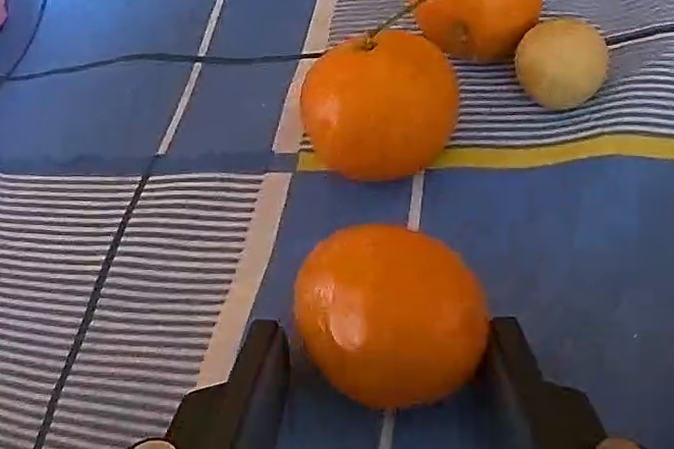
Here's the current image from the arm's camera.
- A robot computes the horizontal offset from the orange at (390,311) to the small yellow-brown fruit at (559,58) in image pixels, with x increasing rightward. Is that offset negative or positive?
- positive
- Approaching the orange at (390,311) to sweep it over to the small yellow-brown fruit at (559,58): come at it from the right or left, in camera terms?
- left
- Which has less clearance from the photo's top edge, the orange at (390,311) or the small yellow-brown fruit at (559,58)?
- the small yellow-brown fruit
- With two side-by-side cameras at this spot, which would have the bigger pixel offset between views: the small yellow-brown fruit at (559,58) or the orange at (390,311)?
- the orange
